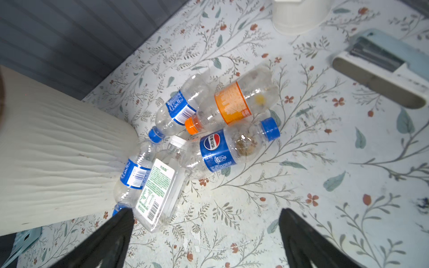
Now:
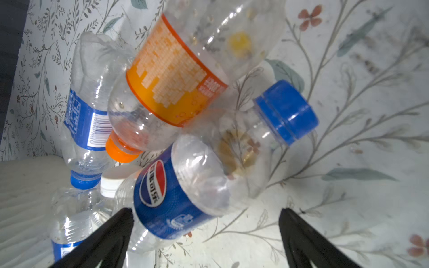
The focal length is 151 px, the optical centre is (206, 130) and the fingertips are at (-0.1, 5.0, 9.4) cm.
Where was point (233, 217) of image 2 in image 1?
[233, 177]
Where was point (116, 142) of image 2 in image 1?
[192, 121]
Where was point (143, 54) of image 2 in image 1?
[225, 93]
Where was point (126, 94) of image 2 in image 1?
[211, 104]
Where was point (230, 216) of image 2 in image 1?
[231, 176]
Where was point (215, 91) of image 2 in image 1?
[246, 114]
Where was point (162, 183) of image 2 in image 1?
[217, 141]
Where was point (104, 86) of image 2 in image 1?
[197, 97]
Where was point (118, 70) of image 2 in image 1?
[205, 92]
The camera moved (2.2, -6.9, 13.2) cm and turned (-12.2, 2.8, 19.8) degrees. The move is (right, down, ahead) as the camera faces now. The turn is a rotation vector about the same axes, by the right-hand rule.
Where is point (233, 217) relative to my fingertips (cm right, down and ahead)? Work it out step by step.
Match in image 1: (233, 177)
Lens distortion: small
Without the rotation = (233, 177) rotated by (12.2, -2.8, -19.8) degrees = (233, 134)
Shift in y = 134 - 217 = -83 px
Pixels from centre = 134 - 130 = 4 px
Depth = (focal length · move down - pixels from centre · move ahead) / shift = (151 · (-6.9) - 4 · 13.2) / (-83) = (-1041.9 - 52.8) / (-83) = -1094.7 / (-83) = 13.2 cm
Right of the camera ≈ 2.4 cm
Down from the camera ≈ 7.2 cm
Offset = (right, down, depth) - fingertips = (2.4, 7.2, 13.2) - (-0.1, 5.0, 9.4) = (2.5, 2.2, 3.8) cm
Between the fingers? no
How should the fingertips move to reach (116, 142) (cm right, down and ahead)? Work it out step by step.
Match in image 1: (192, 121)
Lens distortion: small
Without the rotation = (192, 121) rotated by (12.2, -2.8, -19.8) degrees = (176, 95)
Shift in x = 176 - 116 = 60 px
Pixels from centre = 176 - 206 = -30 px
Depth = (focal length · move right - pixels from centre · move ahead) / shift = (151 · 2.2 - (-30) · 13.2) / 60 = (332.2 - (-396)) / 60 = 728.2 / 60 = 12.1 cm
Right of the camera = (x - centre x) · depth / focal length = (116 - 206) · 12.1 / 151 = -7.2 cm
Down from the camera = (y - centre y) · depth / focal length = (142 - 130) · 12.1 / 151 = 1.0 cm
Offset = (right, down, depth) - fingertips = (-7.2, 1.0, 12.1) - (-0.1, 5.0, 9.4) = (-7.1, -4.0, 2.7) cm
Between the fingers? no
